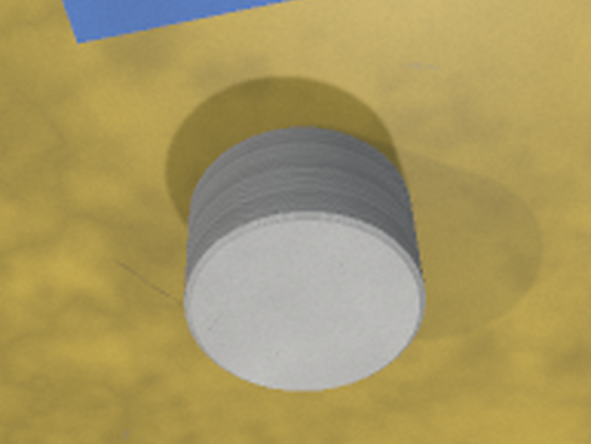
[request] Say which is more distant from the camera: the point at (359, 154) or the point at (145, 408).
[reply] The point at (145, 408).
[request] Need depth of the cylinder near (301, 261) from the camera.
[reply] 0.237 m.
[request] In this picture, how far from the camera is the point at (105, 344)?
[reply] 0.287 m.
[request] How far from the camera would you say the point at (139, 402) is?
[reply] 0.299 m.
